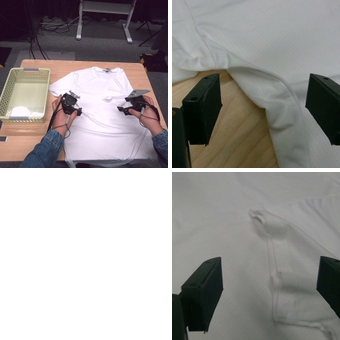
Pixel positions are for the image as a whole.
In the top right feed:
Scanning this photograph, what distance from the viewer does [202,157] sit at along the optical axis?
12.2cm

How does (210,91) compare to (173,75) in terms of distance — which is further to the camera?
(173,75)

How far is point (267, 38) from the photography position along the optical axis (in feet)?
0.524

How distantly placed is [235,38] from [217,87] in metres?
0.080

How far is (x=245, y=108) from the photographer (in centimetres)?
13.5

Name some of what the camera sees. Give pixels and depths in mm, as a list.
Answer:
- T-shirt (285, 105): 131 mm

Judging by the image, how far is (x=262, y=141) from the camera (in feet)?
0.416

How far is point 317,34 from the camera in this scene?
162mm

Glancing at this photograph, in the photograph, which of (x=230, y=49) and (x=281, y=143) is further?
(x=230, y=49)

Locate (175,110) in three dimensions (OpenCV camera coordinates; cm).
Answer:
(-3.8, 1.2, 7.0)

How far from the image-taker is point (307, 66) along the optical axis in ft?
0.491

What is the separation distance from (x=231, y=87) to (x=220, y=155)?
0.192ft

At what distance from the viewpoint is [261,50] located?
0.508 feet

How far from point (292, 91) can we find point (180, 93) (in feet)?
0.338

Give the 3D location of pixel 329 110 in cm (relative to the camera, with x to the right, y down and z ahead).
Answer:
(3.9, 1.4, 8.0)

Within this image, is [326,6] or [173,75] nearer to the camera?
[173,75]

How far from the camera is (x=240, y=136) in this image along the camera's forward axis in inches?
5.02

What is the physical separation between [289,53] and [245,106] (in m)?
0.069
